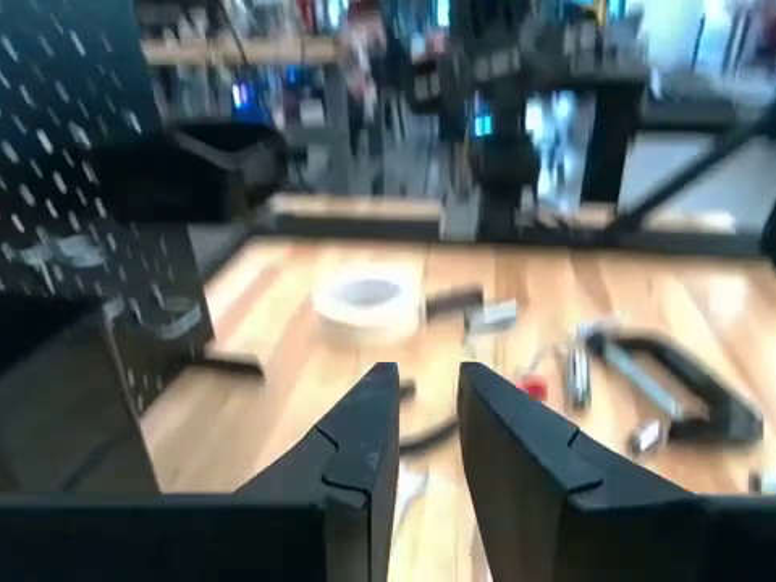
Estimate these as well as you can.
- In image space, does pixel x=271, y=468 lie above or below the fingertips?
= below
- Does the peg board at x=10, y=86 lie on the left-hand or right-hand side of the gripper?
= left
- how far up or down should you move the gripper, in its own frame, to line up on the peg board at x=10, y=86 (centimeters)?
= up: 6.6
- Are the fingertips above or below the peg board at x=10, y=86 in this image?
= below
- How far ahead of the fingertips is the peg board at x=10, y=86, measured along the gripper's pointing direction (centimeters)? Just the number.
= 20.5
